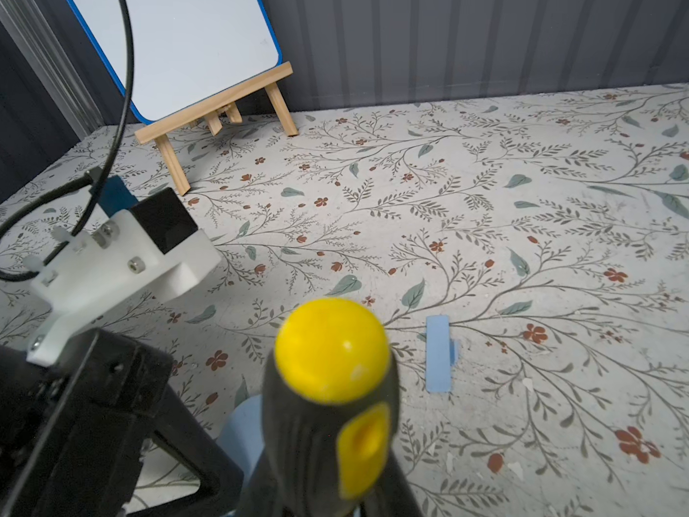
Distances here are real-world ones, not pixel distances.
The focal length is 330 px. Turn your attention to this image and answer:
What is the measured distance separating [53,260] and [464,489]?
0.24 meters

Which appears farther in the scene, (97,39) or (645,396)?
(97,39)

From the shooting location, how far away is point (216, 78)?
43.0 centimetres

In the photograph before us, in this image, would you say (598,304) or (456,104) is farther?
(456,104)

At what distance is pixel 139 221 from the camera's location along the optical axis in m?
0.15

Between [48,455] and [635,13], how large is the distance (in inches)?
26.24

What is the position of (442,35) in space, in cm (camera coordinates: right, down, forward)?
(14.9, -31.8, 50.9)

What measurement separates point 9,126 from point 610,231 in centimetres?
87.7

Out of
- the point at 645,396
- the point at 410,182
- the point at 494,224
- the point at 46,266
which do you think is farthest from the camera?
the point at 410,182

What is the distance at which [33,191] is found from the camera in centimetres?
54.0

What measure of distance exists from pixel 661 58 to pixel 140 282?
66.4cm

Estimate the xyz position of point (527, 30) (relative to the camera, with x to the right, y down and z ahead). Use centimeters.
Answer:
(26.0, -30.3, 48.0)

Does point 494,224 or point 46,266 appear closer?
point 46,266

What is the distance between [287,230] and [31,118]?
58.1 cm

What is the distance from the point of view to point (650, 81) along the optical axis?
1.596ft

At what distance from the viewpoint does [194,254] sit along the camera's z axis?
0.16m

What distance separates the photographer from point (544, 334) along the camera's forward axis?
0.26 metres

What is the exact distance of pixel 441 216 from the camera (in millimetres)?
363

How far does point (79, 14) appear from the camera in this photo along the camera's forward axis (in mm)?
341

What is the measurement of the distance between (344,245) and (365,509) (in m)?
0.30

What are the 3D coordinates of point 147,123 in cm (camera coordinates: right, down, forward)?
(-24.3, -15.4, 39.5)

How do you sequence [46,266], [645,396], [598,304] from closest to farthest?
[46,266] → [645,396] → [598,304]

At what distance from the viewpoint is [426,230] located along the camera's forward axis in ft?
1.15
